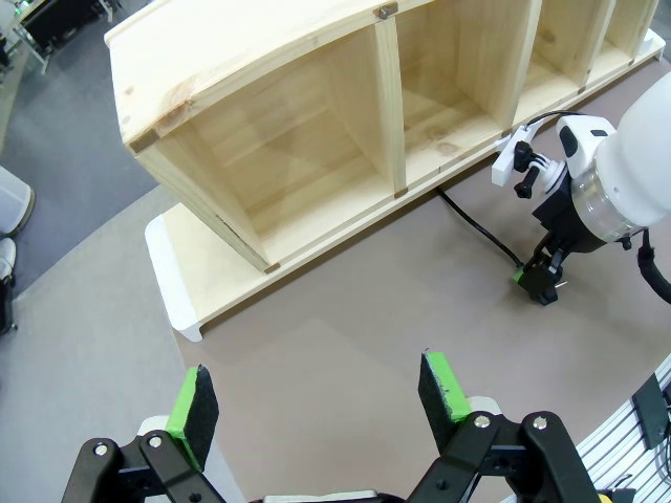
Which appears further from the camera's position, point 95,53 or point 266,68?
point 95,53

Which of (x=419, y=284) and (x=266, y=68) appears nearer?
(x=266, y=68)

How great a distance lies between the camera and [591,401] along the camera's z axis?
393 mm

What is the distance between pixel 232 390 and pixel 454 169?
426mm

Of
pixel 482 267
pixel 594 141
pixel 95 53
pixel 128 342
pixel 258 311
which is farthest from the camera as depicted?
pixel 95 53

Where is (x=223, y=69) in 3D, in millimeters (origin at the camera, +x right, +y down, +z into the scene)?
(-74, -125, 226)

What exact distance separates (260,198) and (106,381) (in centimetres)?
149.0

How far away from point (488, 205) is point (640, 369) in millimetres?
331

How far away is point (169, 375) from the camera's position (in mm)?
1421

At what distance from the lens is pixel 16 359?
1.605 metres

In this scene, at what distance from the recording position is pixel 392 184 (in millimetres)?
455

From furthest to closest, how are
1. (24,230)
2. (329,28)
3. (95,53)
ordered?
(95,53) → (24,230) → (329,28)

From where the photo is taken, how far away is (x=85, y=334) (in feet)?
5.126

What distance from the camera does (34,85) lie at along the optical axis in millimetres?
2820

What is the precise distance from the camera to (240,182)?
1.708 feet

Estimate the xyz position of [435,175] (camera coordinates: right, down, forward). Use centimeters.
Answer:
(13.2, -10.7, 48.1)

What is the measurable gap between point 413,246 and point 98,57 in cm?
354.5

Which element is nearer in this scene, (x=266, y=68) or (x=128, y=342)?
(x=266, y=68)

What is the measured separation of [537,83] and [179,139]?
0.518m

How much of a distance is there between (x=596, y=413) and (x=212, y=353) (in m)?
0.537

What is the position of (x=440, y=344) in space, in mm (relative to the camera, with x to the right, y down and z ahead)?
(134, 110, 461)

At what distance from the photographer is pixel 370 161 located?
19.50 inches

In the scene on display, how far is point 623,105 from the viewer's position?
530 mm
